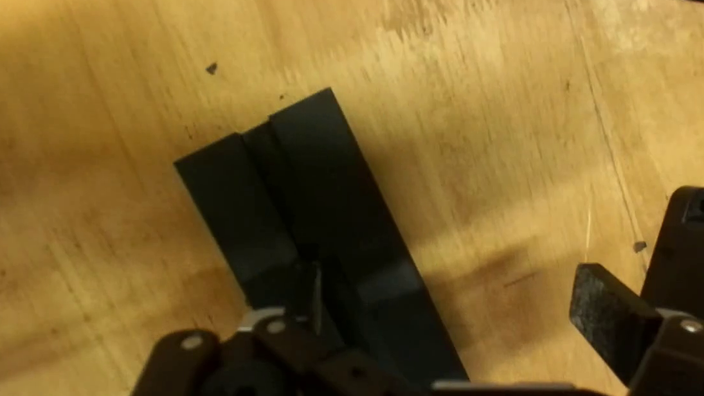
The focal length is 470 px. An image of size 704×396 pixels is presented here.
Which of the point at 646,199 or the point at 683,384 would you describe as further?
the point at 646,199

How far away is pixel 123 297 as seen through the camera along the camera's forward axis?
18.7 cm

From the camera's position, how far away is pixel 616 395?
21.3cm

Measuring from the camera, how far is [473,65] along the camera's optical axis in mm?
193

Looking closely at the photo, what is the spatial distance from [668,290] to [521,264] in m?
0.059

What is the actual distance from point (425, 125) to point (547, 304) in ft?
0.314

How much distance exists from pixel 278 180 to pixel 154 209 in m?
0.051

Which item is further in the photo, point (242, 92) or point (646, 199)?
point (646, 199)

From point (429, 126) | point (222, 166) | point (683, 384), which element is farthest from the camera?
point (429, 126)

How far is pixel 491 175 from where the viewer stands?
0.648 feet

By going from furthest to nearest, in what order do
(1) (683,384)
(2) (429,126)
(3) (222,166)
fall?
(2) (429,126)
(3) (222,166)
(1) (683,384)

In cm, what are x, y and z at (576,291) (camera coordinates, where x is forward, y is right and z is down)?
(15.6, 7.5, 3.1)

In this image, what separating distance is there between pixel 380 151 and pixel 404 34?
4.7 centimetres

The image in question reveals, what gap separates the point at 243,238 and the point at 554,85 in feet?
0.461

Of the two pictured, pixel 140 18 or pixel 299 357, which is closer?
pixel 299 357

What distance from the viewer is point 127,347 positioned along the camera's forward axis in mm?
189

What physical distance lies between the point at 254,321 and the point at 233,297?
80 millimetres

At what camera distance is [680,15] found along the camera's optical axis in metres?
0.199

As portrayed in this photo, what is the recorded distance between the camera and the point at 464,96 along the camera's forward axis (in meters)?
0.193

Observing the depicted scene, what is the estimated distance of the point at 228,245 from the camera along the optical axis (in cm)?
17.6

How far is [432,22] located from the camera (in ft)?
0.622

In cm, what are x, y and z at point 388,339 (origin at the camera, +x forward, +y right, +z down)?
(18.9, 1.5, 5.7)

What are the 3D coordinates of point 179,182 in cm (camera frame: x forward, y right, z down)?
(18.5, -6.7, -0.6)
